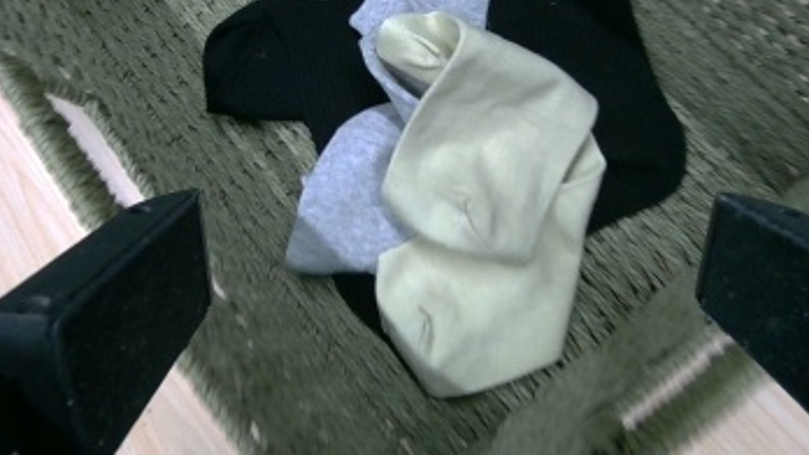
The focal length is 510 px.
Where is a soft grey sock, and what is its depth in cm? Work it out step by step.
Position in the image: (345, 228)
Edges: (348, 121), (348, 270)
Apparent size = 270 - 121 = 149 px
Actual size ≈ 7.2 cm
Depth = focal length * actual size / apparent size = 510 * 7.2 / 149 = 24.6 cm
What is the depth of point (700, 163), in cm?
24.2
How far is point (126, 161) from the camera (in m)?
0.216
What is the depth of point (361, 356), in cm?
25.2
